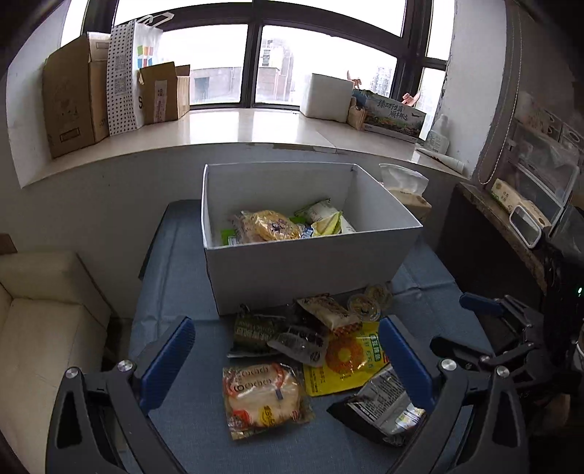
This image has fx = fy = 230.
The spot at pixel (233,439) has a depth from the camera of 167 mm.
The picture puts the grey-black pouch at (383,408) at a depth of 178 mm.
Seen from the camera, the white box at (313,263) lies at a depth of 252 mm.
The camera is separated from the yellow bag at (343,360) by 239 mm.
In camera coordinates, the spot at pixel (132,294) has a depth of 641 mm.
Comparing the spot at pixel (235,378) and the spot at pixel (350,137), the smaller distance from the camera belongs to the spot at pixel (235,378).
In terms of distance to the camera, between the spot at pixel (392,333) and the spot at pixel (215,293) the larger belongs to the spot at pixel (215,293).
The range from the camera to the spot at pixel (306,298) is 303 mm.
